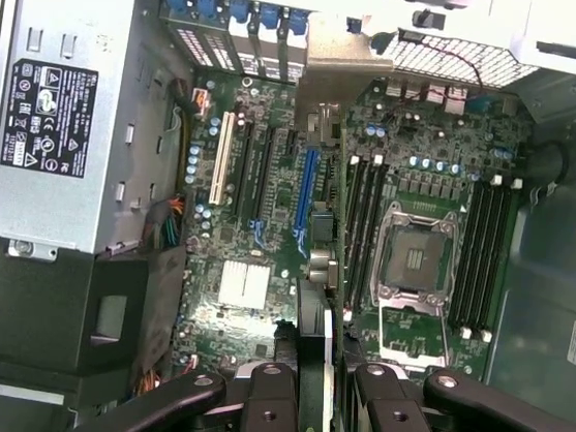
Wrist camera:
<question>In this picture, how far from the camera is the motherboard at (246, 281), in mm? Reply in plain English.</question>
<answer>From where the picture was taken, the motherboard at (246, 281) is about 388 mm away.</answer>
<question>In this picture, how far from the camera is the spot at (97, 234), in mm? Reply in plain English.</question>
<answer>From where the picture was taken, the spot at (97, 234) is about 247 mm away.</answer>
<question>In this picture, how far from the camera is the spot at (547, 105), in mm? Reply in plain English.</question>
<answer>From where the picture was taken, the spot at (547, 105) is about 310 mm away.</answer>
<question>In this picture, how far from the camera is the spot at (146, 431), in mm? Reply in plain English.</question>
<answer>From where the picture was taken, the spot at (146, 431) is about 82 mm away.</answer>
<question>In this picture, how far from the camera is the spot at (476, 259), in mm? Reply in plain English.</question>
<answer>From where the picture was taken, the spot at (476, 259) is about 388 mm away.</answer>
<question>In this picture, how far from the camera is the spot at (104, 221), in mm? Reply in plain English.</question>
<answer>From where the picture was taken, the spot at (104, 221) is about 254 mm away.</answer>
